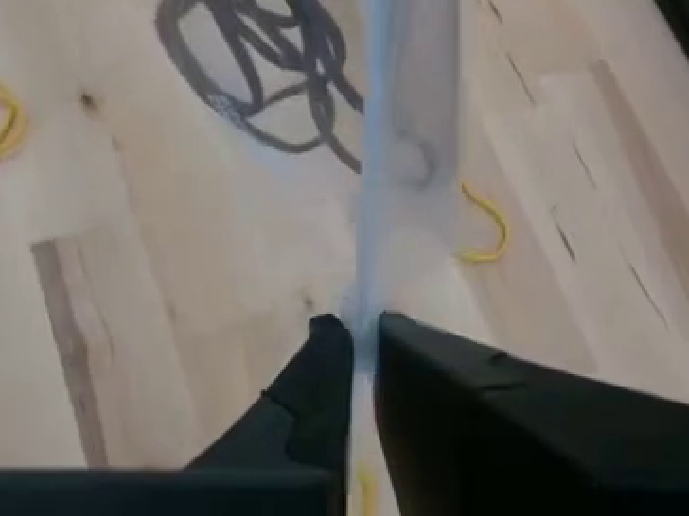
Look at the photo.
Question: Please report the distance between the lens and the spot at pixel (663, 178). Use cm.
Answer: 32.8

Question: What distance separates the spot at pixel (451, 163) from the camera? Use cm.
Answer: 29.8

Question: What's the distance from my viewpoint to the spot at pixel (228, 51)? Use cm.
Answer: 28.7

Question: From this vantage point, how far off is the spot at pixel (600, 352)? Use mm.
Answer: 291

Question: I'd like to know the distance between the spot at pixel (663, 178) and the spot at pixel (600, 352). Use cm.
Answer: 10.4

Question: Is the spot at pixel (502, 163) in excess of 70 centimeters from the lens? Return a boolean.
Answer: false

